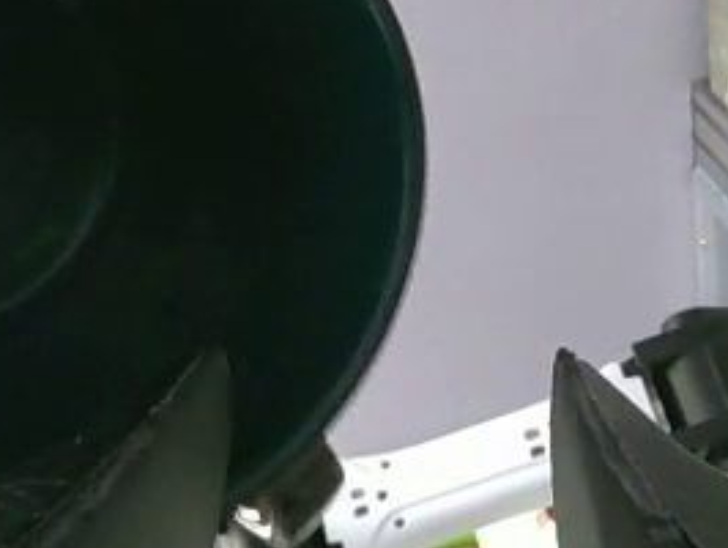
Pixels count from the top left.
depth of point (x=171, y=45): 0.18 metres
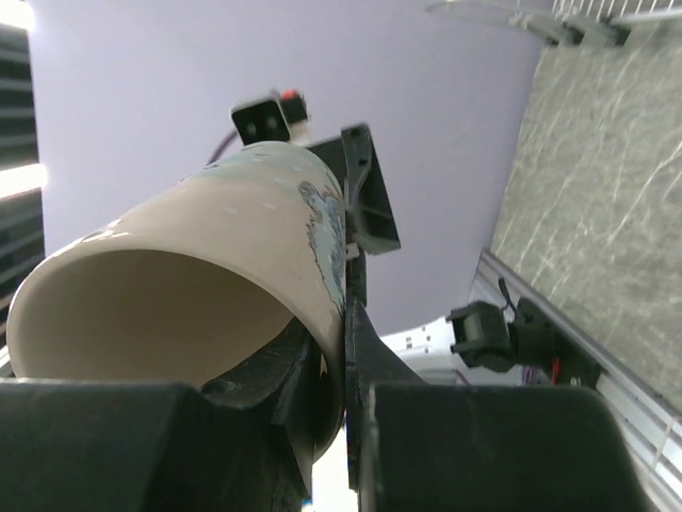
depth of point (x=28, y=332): 0.11 metres
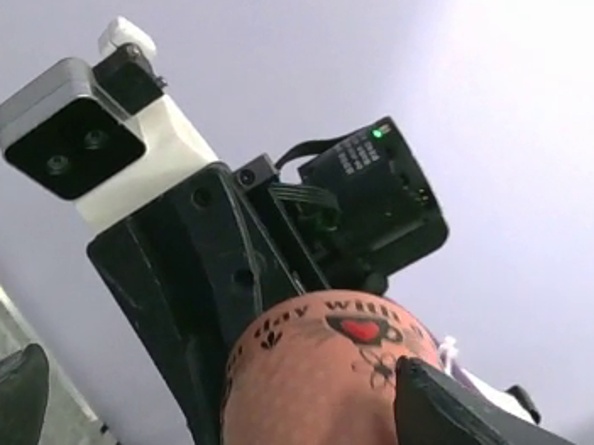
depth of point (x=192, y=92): 0.78 metres
